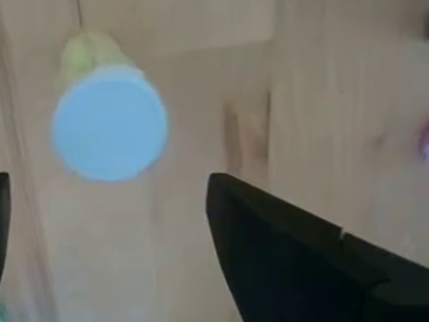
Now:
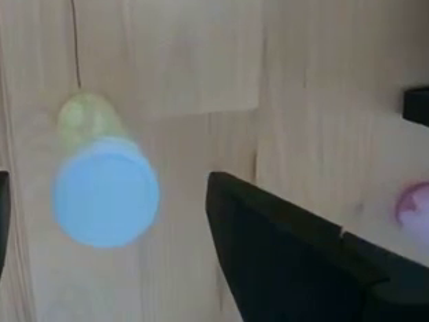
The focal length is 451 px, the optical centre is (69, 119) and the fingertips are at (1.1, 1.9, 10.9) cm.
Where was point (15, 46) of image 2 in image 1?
out of view
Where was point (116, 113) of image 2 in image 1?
[121, 50]
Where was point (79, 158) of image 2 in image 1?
[81, 88]
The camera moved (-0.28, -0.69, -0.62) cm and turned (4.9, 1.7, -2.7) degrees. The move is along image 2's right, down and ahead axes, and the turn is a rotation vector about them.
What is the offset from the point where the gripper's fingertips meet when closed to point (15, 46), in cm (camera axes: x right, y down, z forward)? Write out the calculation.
Match in image 1: out of view, so can't triangulate
Estimated depth ≈ 15.9 cm
Right of the camera = (x - centre x) * depth / focal length = (15 - 69) * 15.9 / 451 = -1.9 cm
Down from the camera = (y - centre y) * depth / focal length = (46 - 119) * 15.9 / 451 = -2.6 cm
From the fingertips = (right, down, depth) - fingertips = (-1.9, -2.6, 15.9) - (1.1, 1.9, 10.9) = (-3.0, -4.5, 5.0) cm
If I closed now, would that point be between the fingertips? no
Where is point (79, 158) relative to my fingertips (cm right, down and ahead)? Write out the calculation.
Match in image 1: (81, 88)
Lens distortion: small
Without the rotation = (81, 88) rotated by (-4.9, -1.7, 2.7) degrees = (68, 127)
Disparity in y = 127 - 158 = -31 px
Pixels from centre = 127 - 119 = 8 px
Depth = (focal length * move down - pixels from centre * move ahead) / disparity = (451 * (-0.69) - 8 * (-0.62)) / (-31) = (-311.19 - (-4.96)) / (-31) = -306.23 / (-31) = 9.9 cm
Right of the camera = (x - centre x) * depth / focal length = (79 - 69) * 9.9 / 451 = 0.2 cm
Down from the camera = (y - centre y) * depth / focal length = (158 - 119) * 9.9 / 451 = 0.9 cm
From the fingertips = (right, down, depth) - fingertips = (0.2, 0.9, 9.9) - (1.1, 1.9, 10.9) = (-0.9, -1.0, -1.0) cm
If I closed now, would that point be between the fingertips? maybe
